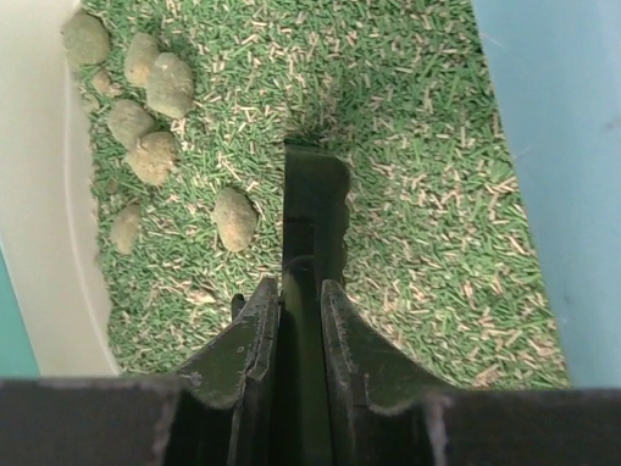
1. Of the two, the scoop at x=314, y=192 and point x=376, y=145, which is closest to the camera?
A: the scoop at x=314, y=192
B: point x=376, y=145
A: the scoop at x=314, y=192
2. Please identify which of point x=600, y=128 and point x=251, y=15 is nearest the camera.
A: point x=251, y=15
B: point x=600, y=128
B: point x=600, y=128
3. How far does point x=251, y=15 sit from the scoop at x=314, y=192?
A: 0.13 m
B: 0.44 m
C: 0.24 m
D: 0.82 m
A: 0.13 m
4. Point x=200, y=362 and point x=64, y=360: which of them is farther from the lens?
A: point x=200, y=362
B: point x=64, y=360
B: point x=64, y=360
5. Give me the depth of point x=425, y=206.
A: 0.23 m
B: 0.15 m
A: 0.23 m
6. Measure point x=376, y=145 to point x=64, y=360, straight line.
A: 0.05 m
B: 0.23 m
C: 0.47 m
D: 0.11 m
B: 0.23 m
